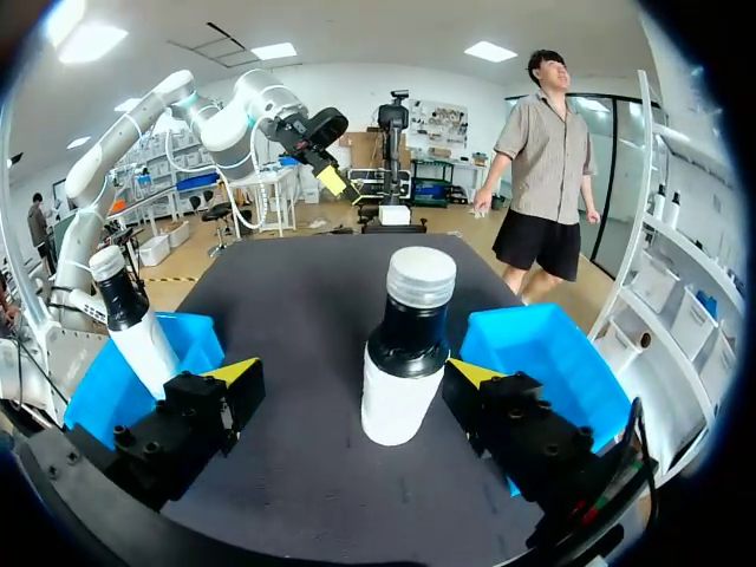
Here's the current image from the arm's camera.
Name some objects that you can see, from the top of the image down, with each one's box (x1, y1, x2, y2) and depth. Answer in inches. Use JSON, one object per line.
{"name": "cardboard box", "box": [339, 132, 410, 170], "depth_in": 144.2}
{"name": "blue plastic bin", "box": [176, 172, 220, 191], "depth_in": 130.0}
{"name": "white storage bin", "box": [302, 187, 320, 204], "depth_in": 158.4}
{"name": "black stool", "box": [201, 203, 232, 258], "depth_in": 86.1}
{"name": "white storage bin", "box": [168, 221, 190, 249], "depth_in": 99.9}
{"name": "white storage bin", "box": [139, 235, 170, 267], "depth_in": 81.0}
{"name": "black and white bottle", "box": [361, 247, 456, 445], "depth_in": 6.0}

